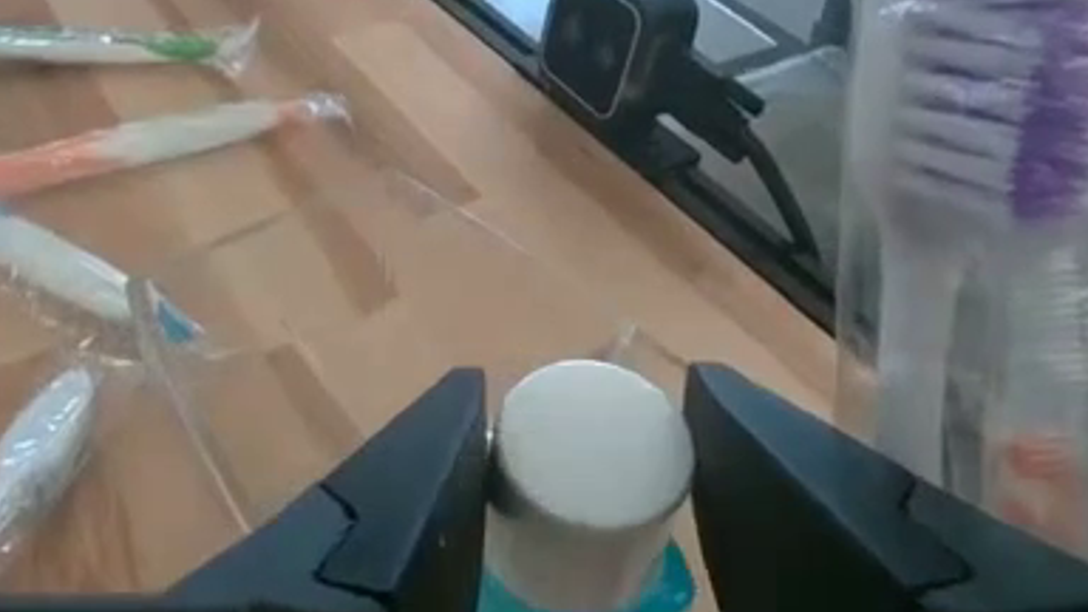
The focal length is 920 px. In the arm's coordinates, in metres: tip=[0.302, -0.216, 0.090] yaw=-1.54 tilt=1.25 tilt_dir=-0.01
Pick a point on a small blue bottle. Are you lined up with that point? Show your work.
Small blue bottle: pixel (582, 559)
Where the gripper would land if it went straight down: below the image
Gap right in the image: about -0.004 m
Gap up in the image: about -0.023 m, ignoring height (the point only appears above the landing spot because of the viewpoint)
Image right, in the arm's axes = (cos(yaw), sin(yaw)) = (cos(-1.54), sin(-1.54)) = (0.031, -1.000)
Image up, in the arm's axes = (-sin(yaw), cos(yaw)) = (1.000, 0.031)
Move = gap right * image right + gap up * image up = -0.004 * (0.031, -1.000) + (-0.023) * (1.000, 0.031) = (-0.023, 0.003) m
Goal = tip + move = (0.302, -0.216) + (-0.023, 0.003) = (0.279, -0.213) m
Length of the move = sqrt((-0.023)^2 + 0.003^2) = 0.023 m
Lined up (within 0.02 m)? 0.023 >= 0.02, so no
